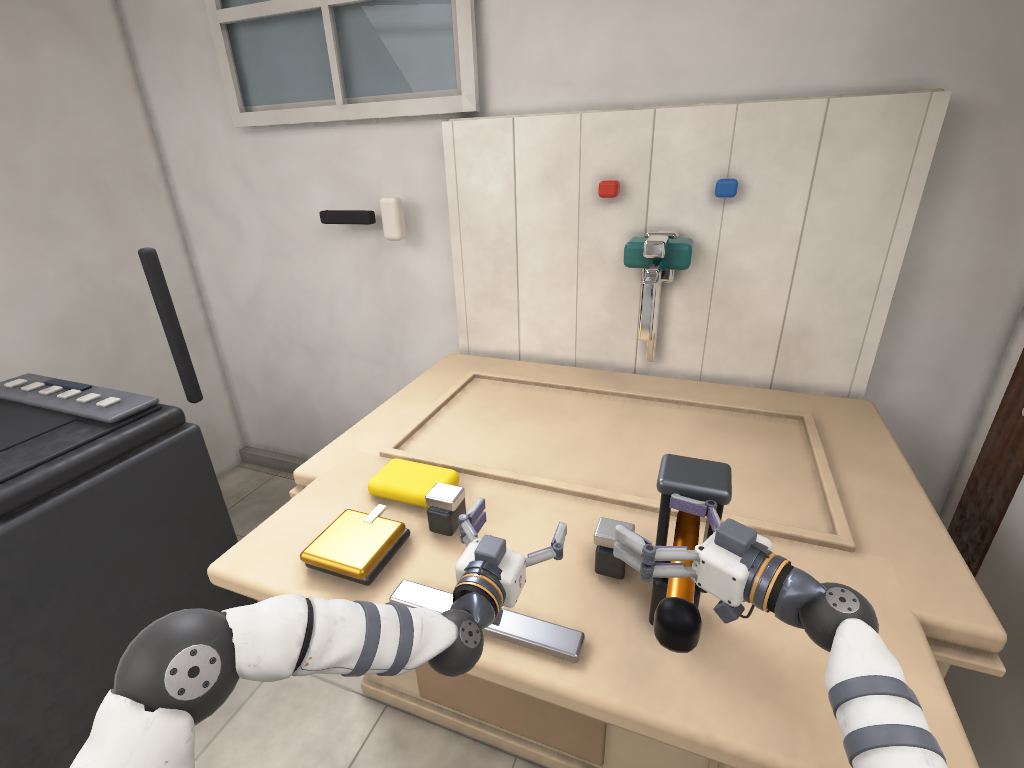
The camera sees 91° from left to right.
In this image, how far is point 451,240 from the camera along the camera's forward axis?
1.856 m

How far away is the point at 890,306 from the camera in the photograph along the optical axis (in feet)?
5.073

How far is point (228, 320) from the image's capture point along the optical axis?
103.37 inches

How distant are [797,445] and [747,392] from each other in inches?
12.59

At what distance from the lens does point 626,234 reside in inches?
63.99

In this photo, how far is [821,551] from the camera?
968 millimetres

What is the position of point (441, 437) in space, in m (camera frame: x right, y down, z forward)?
(-0.197, 0.150, 1.405)

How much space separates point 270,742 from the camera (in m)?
1.539

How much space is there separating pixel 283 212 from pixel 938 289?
2437 mm

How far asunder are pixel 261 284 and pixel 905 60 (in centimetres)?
254.0

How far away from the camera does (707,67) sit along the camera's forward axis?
1472 millimetres

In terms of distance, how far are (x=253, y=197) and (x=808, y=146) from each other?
2.162 m

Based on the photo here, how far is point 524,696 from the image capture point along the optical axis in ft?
4.499

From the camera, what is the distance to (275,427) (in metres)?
2.836

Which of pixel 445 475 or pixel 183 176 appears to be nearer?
pixel 445 475

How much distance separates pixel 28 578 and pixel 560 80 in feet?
6.623

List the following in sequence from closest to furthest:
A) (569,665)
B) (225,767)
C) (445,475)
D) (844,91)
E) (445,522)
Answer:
1. (569,665)
2. (445,522)
3. (445,475)
4. (844,91)
5. (225,767)

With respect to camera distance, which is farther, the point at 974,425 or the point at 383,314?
the point at 383,314

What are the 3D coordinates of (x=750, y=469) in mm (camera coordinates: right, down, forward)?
(579, 208, 1220)

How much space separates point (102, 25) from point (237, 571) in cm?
243.3

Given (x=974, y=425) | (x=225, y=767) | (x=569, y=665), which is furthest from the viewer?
(x=974, y=425)

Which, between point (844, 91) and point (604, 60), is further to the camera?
point (604, 60)

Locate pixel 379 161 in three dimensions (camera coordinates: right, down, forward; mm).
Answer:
(-517, -869, 1962)
